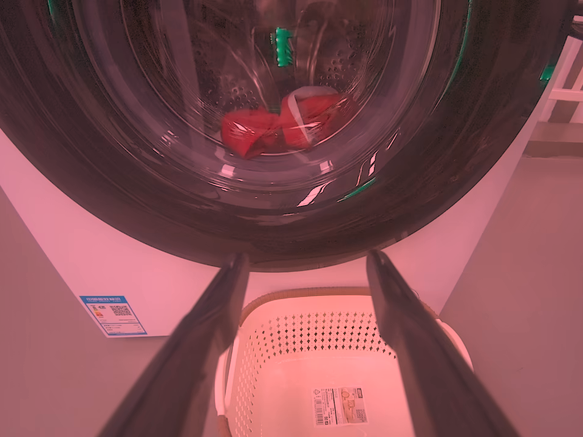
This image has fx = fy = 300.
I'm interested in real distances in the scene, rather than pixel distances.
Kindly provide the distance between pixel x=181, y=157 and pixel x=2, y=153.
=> distance from pixel x=181, y=157 to pixel x=2, y=153 is roughly 7.2 inches
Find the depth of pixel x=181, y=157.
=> Pixel x=181, y=157 has a depth from the camera of 13.6 inches.
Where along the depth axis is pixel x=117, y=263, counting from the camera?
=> The distance from the camera to pixel x=117, y=263 is 16.4 inches.
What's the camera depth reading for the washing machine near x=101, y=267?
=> The washing machine near x=101, y=267 lies at roughly 16.5 inches from the camera.
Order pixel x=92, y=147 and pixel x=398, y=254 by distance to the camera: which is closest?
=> Comparing pixel x=92, y=147 with pixel x=398, y=254, the nearer to the camera is pixel x=92, y=147.
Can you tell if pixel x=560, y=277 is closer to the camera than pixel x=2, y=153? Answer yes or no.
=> No
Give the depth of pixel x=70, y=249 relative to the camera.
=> Pixel x=70, y=249 lies at roughly 15.7 inches from the camera.
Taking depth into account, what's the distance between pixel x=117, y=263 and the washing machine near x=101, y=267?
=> distance from pixel x=117, y=263 to the washing machine near x=101, y=267 is roughly 1.0 inches
